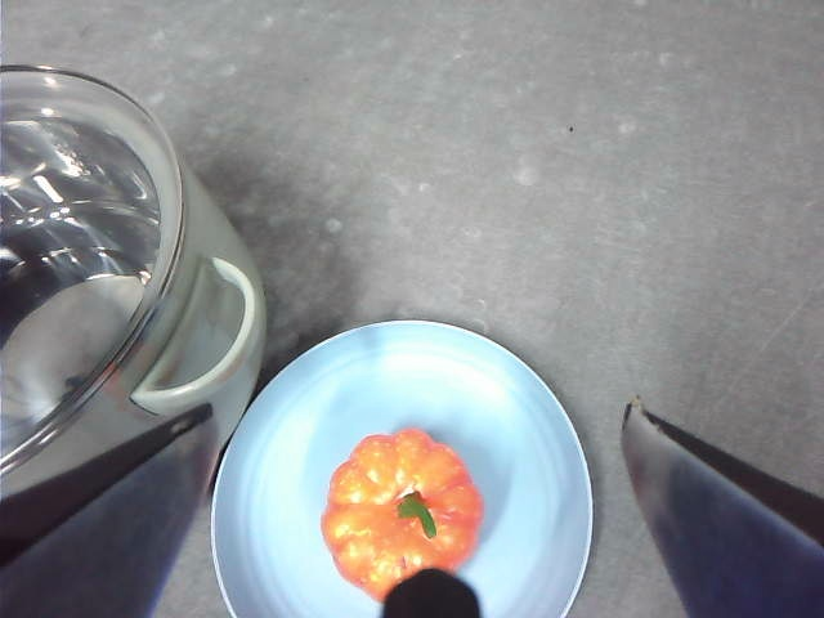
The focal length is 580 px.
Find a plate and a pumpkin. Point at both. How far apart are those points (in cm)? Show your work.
Plate: at (515, 412), depth: about 34.2 cm
Pumpkin: at (401, 504), depth: about 27.3 cm
Gap in the image plane: about 7.2 cm
Depth gap = 34.2 - 27.3 = 6.9 cm
Total distance = sqrt(gap in the image plane^2 + depth gap^2) = sqrt(7.2^2 + 6.9^2) = 10.0 cm
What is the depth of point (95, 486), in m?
0.088
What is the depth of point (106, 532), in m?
0.088
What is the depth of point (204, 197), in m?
0.297
